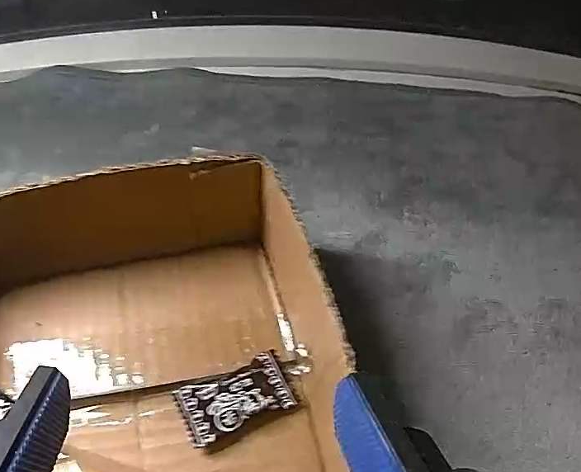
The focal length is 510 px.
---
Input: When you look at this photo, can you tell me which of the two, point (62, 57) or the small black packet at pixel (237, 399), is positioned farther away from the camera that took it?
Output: point (62, 57)
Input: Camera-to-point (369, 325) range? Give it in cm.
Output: 25.7
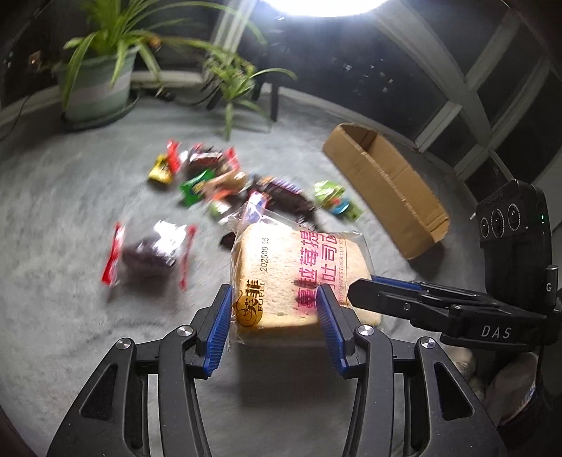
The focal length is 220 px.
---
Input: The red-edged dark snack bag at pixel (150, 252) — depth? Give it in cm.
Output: 14.1
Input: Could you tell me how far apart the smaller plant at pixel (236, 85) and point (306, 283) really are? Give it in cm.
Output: 30.1
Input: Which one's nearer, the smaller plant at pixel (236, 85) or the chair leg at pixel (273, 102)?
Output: smaller plant
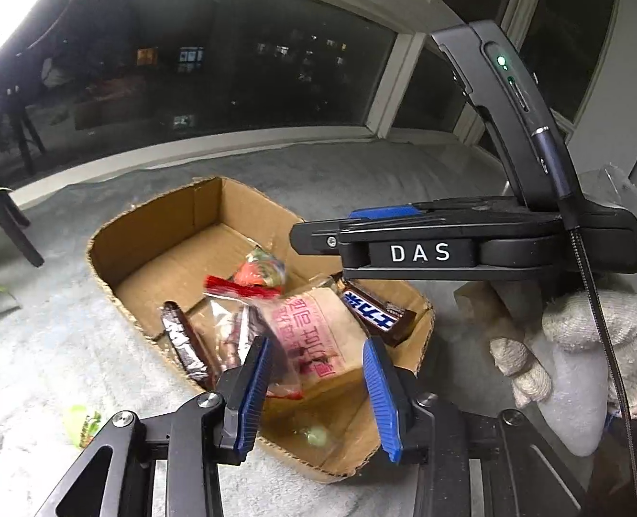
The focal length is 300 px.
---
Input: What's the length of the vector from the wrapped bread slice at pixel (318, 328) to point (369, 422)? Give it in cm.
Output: 8.0
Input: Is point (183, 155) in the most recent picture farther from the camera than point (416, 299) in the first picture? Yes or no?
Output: yes
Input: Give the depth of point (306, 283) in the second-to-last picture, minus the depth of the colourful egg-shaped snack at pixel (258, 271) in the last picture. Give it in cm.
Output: -10.9
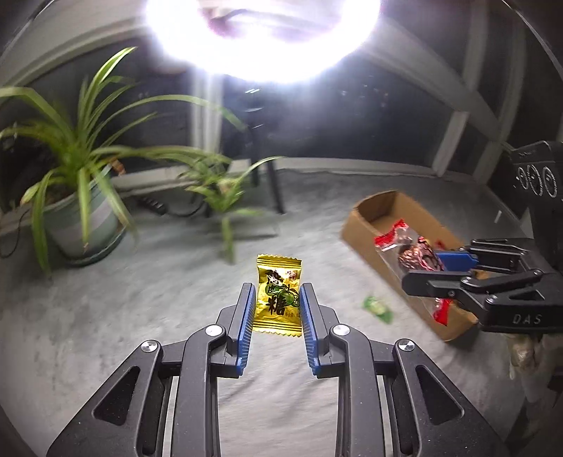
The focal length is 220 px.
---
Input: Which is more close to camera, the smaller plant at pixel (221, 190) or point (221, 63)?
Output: point (221, 63)
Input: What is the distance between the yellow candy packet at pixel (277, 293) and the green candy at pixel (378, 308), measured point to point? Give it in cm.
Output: 20.4
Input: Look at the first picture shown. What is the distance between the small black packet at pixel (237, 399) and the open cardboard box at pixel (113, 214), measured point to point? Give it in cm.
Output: 11.0
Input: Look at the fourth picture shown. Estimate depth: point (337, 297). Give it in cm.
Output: 26.6
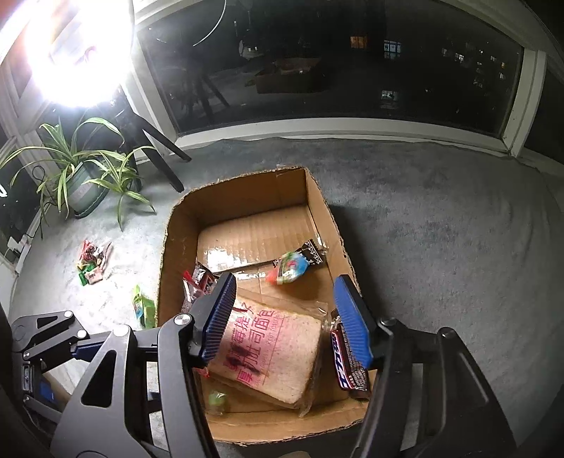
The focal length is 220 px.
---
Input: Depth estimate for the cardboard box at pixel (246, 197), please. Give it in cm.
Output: 27.1
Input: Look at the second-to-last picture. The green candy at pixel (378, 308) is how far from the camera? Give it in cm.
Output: 25.8
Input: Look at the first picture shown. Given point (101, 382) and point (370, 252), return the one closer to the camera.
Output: point (101, 382)
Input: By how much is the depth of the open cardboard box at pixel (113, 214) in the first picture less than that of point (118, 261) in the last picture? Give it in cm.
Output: 3.8
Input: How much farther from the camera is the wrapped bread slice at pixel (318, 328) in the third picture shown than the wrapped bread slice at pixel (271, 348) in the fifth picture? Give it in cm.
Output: 6.2
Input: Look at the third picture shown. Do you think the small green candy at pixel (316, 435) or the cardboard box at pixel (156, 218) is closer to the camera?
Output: small green candy
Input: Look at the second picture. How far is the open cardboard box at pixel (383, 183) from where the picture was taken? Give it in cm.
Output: 29.1
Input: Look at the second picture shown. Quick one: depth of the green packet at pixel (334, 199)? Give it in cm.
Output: 28.1
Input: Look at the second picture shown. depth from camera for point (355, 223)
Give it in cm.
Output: 29.8
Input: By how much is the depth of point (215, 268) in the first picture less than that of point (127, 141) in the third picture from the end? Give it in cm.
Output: 10.0
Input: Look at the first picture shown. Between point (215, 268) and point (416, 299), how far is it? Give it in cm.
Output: 10.9
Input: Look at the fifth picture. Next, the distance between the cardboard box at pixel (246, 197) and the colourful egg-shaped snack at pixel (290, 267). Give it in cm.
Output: 10.9
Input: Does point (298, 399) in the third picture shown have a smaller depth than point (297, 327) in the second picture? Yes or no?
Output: no
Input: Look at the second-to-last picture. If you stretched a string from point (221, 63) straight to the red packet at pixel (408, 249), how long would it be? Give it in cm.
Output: 25.8
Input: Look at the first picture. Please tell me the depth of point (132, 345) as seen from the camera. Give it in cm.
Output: 23.6
